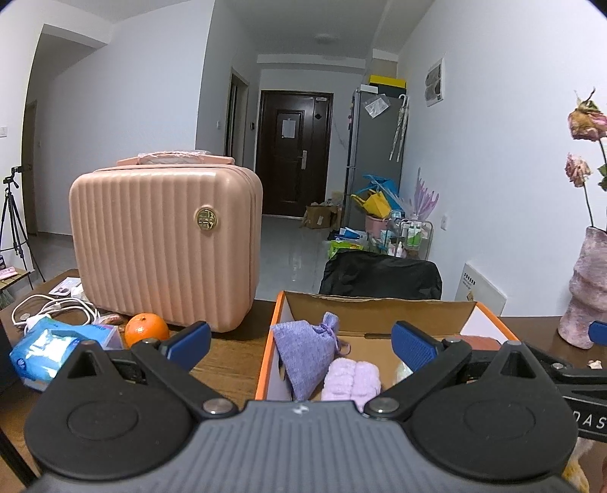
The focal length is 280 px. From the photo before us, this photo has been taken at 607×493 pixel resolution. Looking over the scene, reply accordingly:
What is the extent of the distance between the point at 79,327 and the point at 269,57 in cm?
462.9

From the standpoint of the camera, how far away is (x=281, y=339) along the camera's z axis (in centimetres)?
29.2

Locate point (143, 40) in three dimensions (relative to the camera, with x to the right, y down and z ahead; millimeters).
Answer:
(-1636, -2204, 1951)

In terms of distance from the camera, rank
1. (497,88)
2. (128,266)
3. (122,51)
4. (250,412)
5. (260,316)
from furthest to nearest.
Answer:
(122,51) > (497,88) > (260,316) > (128,266) > (250,412)

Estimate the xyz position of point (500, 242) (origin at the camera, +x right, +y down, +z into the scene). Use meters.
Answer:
(0.870, -0.051, 1.026)

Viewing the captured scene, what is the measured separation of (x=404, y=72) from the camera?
8.325 feet

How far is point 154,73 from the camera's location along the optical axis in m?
2.082

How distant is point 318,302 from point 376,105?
272.8 centimetres

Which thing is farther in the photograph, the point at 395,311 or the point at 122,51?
the point at 122,51

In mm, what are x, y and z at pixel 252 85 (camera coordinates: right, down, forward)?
(-752, -2517, 3666)

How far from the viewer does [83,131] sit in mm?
2279

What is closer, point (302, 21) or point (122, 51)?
point (122, 51)

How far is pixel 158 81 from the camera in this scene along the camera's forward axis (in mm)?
2113

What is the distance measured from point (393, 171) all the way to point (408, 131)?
18.11 inches

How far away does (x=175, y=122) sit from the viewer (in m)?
2.256

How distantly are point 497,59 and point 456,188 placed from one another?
2.703ft

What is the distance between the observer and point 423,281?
109.1 cm

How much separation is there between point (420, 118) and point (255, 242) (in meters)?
2.327

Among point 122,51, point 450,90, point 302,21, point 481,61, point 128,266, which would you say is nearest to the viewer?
point 128,266

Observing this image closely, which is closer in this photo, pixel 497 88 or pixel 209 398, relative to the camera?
pixel 209 398

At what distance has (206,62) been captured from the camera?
2.110 m

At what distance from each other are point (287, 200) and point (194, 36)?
310.0 centimetres

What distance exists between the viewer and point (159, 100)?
217.9 cm
